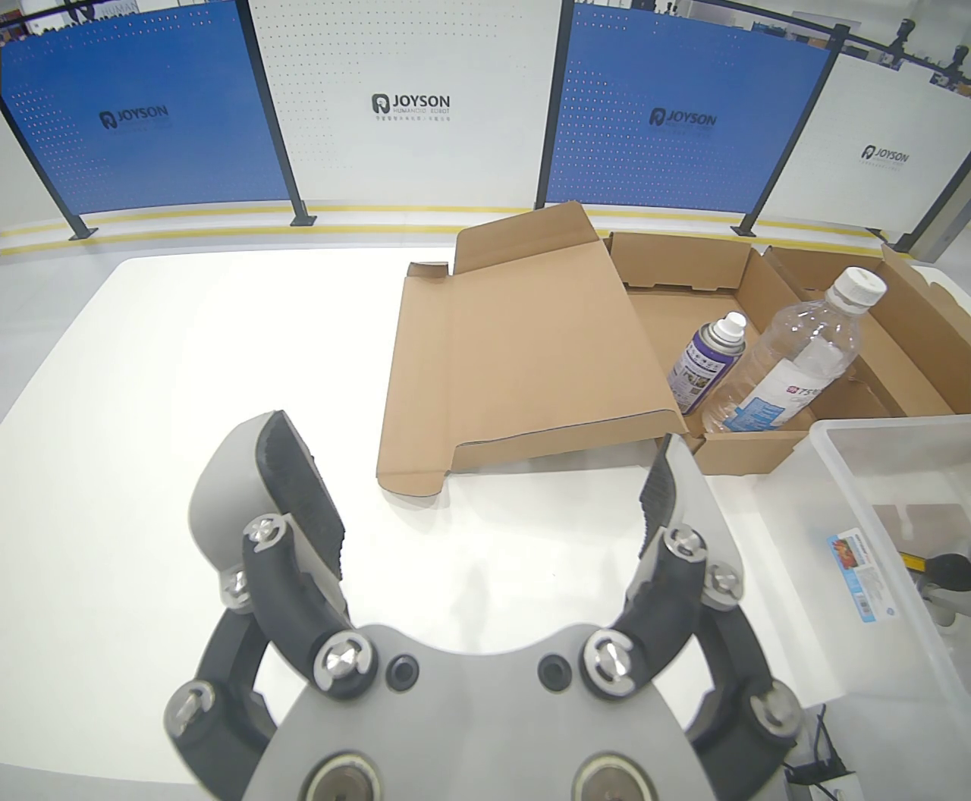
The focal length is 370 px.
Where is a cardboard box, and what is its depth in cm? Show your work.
Location: (520, 354)
Edge pixels: (390, 376), (635, 315)
Size in pixels = √((635 - 390)² + (376 - 315)²) = 252 px
True size ≈ 26.8 cm
Depth = focal length × true size / size in pixels = 370 × 26.8 / 252 = 39.3 cm
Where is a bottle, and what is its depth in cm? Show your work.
Location: (810, 343)
Edge pixels: (765, 331), (828, 383)
Size in pixels = √((828 - 765)² + (383 - 331)²) = 82 px
True size ≈ 6.3 cm
Depth = focal length × true size / size in pixels = 370 × 6.3 / 82 = 28.4 cm
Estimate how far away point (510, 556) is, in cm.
29.4
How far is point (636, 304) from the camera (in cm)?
49.1
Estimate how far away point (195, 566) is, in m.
0.279
